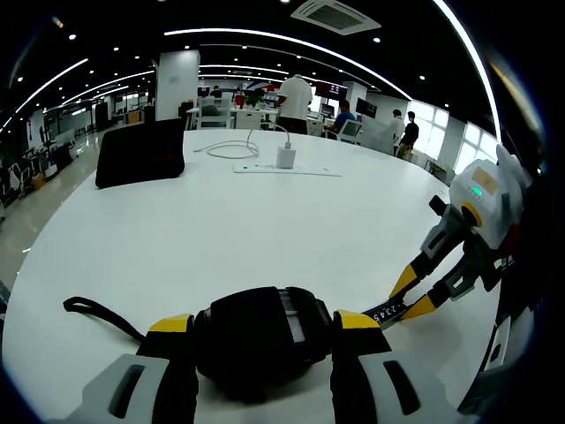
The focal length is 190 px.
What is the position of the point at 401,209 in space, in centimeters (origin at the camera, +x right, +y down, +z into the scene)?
(32.8, -3.7, 39.3)

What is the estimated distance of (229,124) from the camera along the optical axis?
8.360 feet

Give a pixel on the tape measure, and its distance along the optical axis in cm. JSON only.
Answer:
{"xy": [257, 349], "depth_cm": 7.2}

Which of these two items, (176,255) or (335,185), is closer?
(176,255)

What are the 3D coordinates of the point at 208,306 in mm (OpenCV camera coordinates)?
(-59, 77, 159)

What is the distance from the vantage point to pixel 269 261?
215mm

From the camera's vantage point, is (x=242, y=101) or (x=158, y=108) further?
(x=158, y=108)

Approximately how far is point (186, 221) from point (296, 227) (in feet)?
0.523

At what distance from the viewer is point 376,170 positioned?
2.134ft

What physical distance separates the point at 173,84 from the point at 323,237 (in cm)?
583.9

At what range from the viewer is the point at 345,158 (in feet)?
2.243

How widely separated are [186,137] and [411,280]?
0.838 meters

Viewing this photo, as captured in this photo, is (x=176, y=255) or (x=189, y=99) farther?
(x=189, y=99)

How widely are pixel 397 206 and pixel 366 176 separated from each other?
18.0 centimetres

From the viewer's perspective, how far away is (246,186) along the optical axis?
35.5cm

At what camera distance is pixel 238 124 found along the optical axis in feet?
9.270

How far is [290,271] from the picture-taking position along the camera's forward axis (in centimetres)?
20.7

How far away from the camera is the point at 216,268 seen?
19.7 centimetres
